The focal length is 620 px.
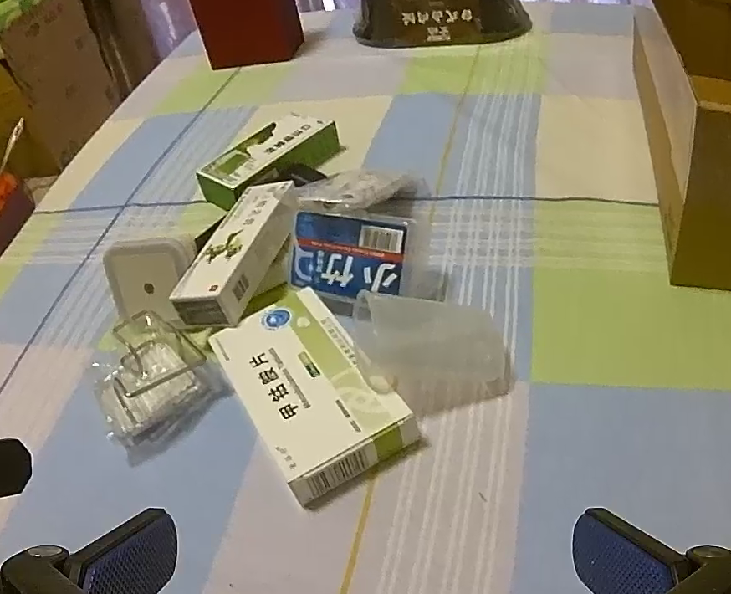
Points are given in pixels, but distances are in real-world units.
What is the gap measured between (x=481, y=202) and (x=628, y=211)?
0.356ft

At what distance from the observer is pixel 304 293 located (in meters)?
0.376

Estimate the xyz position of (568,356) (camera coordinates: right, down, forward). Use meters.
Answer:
(0.114, 0.032, 0.338)

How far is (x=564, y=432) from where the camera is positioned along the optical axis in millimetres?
304

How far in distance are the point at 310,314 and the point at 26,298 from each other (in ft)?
0.907

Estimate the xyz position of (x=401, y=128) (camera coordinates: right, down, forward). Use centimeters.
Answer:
(3.2, -15.1, 54.8)

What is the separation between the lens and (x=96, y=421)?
0.361 m

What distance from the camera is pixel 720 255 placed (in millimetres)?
335

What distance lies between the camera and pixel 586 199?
0.437 m

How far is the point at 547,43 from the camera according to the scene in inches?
25.35

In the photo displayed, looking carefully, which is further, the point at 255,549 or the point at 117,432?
the point at 117,432

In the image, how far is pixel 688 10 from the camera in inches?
20.02

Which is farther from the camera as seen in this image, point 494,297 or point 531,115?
point 531,115

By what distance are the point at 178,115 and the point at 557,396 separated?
52.6 cm

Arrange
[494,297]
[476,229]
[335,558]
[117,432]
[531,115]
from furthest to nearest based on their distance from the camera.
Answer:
[531,115]
[476,229]
[494,297]
[117,432]
[335,558]

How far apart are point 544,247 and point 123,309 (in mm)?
287

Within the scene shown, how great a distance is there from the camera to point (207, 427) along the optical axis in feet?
1.126

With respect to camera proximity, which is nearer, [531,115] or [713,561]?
[713,561]

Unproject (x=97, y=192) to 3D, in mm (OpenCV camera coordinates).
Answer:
(-262, -107, 572)

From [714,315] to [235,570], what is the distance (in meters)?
0.309

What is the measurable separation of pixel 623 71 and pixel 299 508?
531 millimetres

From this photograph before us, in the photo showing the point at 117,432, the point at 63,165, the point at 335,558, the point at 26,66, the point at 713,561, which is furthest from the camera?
the point at 63,165

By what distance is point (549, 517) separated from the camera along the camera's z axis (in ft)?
0.890
